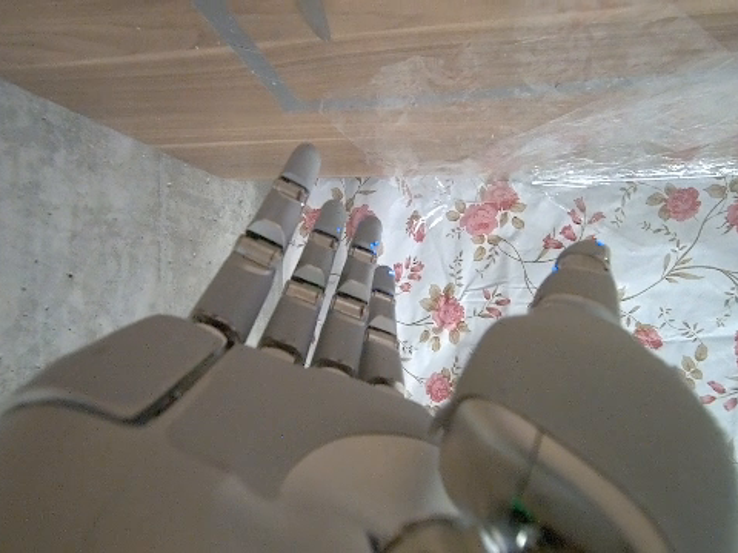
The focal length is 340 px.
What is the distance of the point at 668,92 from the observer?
0.289m

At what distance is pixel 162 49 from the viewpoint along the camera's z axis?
0.797ft

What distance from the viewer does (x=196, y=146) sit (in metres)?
0.444

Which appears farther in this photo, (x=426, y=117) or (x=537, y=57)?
(x=426, y=117)

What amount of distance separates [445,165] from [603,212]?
10.86 inches

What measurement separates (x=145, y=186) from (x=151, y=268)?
0.098 metres

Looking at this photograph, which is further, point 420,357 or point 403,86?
point 420,357

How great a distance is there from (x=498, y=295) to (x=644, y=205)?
251mm

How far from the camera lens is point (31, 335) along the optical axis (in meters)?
0.311

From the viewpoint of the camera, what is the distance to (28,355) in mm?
308

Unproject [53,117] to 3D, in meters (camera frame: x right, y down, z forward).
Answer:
(-0.299, -0.139, 0.326)

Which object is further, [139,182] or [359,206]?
[359,206]

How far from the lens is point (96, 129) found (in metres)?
0.371

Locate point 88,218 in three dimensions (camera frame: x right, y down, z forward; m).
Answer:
(-0.301, -0.057, 0.366)

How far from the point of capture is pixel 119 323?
1.327 ft

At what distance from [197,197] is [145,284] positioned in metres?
0.165

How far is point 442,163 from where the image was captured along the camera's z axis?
0.490 m

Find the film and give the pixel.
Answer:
[666, 106]
